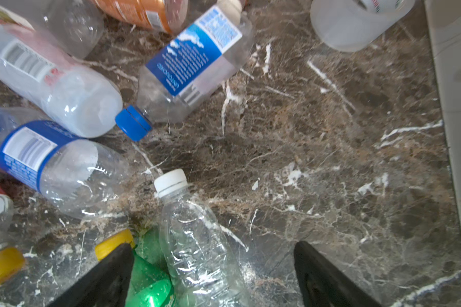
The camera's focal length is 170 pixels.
Prompt: If we only count the gripper's forward direction, how far is the blue-capped bottle at pixel (207, 53) from the fingertips in m? Number only.
Response: 0.121

Prompt: what's the in-plane offset to the blue-capped bottle at pixel (207, 53) from the tool tip's line
(Unit: m) Number only. Count right and down as positive.
Response: [-0.003, -0.093]

Prompt: Depth reading at the green bottle at pixel (151, 291) in m? Number only.
Response: 0.151

